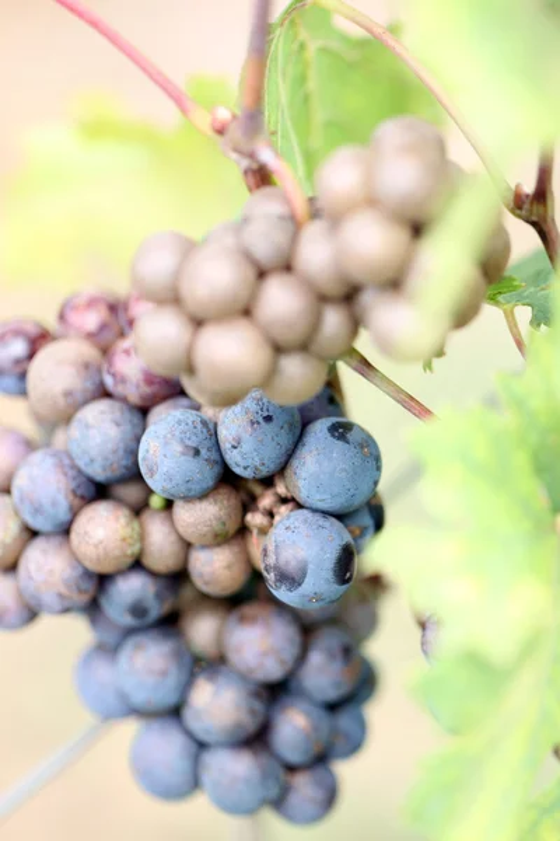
* **the unripe grape seen at (231, 359) measured width (cm):** 1.3
* **farther from camera (the blue grape seen at (308, 559) vs the unripe grape seen at (231, 359)):** blue grape
* **the blue grape seen at (308, 559) grip opening (cm):** 1.6
